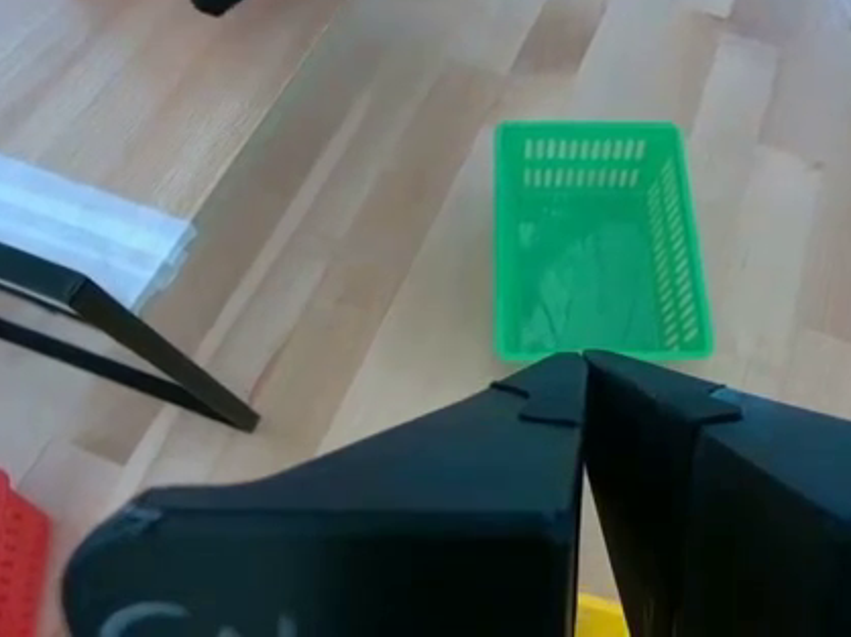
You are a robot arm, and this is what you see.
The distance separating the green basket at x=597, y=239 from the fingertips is 34.0 centimeters.
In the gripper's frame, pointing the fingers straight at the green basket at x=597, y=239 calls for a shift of 4.4 centimeters to the right and 7.2 centimeters down.
